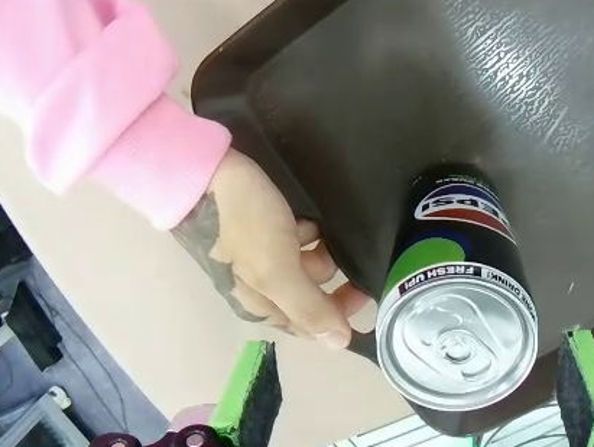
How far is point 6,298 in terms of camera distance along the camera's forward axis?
73.36 inches

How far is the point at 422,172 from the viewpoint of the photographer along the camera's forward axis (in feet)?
0.96

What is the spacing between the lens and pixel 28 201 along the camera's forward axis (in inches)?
23.48

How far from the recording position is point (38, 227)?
607mm

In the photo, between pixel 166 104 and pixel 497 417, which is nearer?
pixel 166 104

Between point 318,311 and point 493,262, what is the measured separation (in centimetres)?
11.5

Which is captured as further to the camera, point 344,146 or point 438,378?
point 344,146

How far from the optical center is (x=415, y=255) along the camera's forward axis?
191 millimetres

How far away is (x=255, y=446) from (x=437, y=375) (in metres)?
0.09

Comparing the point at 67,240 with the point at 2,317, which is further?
the point at 2,317

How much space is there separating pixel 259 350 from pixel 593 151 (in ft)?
0.77

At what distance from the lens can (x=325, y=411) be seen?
59.7 cm

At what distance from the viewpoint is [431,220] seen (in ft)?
0.69

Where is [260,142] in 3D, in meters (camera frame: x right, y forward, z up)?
(-0.022, 0.310, 0.048)

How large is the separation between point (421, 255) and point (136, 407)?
6.764 ft

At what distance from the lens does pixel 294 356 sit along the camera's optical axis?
1.890 feet

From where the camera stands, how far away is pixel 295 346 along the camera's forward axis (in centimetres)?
57.0

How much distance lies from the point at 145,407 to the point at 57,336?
454 millimetres

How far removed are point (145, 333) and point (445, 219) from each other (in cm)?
50.1

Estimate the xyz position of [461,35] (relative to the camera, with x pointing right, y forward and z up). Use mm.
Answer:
(88, 259, 101)

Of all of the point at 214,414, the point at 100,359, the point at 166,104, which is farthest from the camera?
the point at 100,359

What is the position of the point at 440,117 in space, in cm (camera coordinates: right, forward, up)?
(7.9, 27.9, 5.8)

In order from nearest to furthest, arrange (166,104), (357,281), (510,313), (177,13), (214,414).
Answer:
(214,414) < (510,313) < (166,104) < (357,281) < (177,13)
